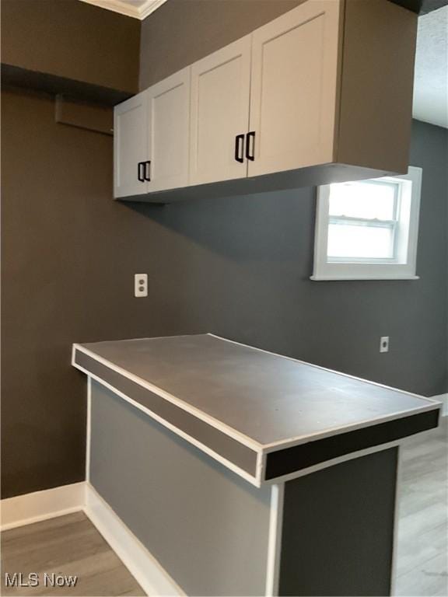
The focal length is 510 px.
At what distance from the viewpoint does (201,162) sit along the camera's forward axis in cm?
199

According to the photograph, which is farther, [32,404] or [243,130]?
[32,404]

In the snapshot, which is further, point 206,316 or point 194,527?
point 206,316

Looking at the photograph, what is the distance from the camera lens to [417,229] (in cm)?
413

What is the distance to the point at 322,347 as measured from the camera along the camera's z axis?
352 cm

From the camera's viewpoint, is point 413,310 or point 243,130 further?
point 413,310

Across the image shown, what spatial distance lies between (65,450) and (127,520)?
0.58m

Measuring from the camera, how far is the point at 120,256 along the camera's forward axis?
2.67 metres

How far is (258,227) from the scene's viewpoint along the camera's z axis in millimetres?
3119

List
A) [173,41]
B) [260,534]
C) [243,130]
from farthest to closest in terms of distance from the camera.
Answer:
1. [173,41]
2. [243,130]
3. [260,534]

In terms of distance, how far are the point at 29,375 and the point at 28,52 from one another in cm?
147

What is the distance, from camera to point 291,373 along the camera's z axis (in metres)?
2.04

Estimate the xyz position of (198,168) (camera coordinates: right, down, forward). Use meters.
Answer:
(-0.10, -0.51, 2.00)

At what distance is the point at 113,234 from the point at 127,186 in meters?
0.28

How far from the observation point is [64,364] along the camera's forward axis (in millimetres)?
2596

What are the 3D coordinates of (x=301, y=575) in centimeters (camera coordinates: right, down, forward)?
(23, 82, 151)

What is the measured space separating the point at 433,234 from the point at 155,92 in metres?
2.92

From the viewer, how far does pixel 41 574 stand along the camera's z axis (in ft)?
7.06

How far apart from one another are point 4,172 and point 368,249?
2658 mm

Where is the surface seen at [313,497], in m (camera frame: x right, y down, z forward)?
(0.26, 0.59, 1.51)

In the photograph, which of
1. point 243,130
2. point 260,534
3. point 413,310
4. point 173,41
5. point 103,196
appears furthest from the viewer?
point 413,310

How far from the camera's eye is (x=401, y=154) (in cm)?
168

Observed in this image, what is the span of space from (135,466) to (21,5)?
6.61ft
